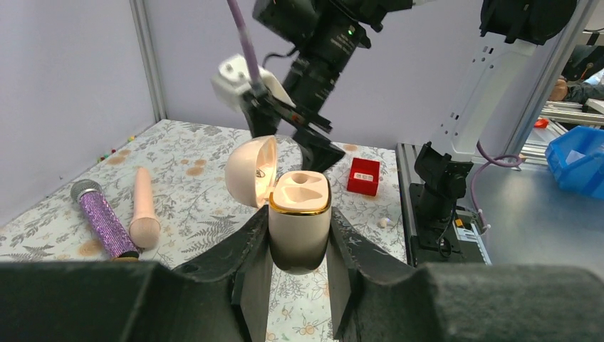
closest to lens, point 307,119 or point 48,78 = point 307,119
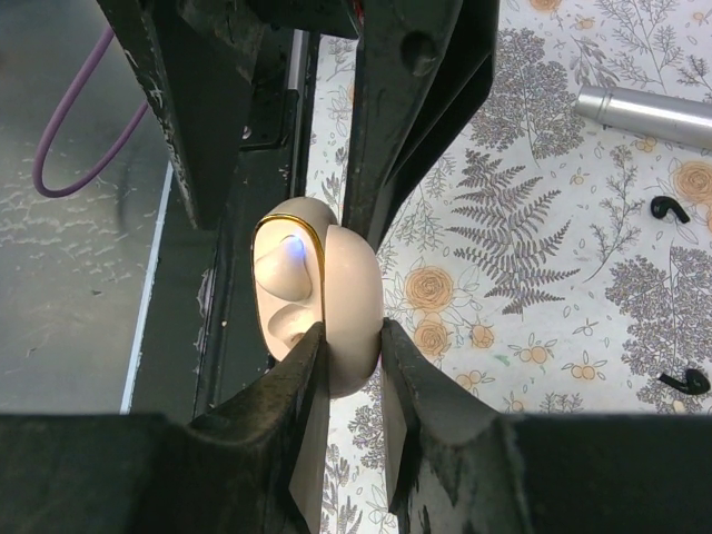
closest to lens, point 671,323 or point 367,264 = point 367,264
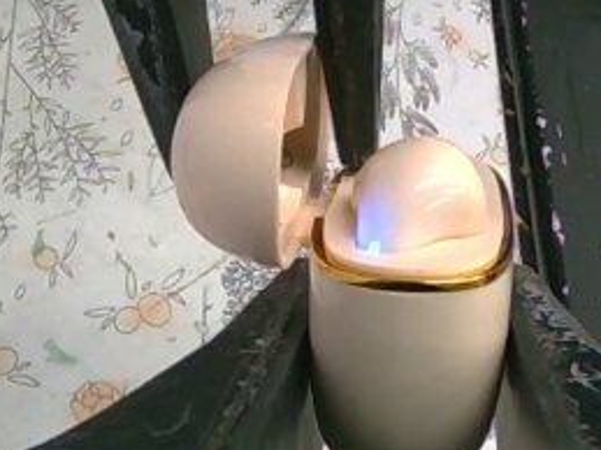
closest to lens, point 527,221 or point 49,372 = point 49,372
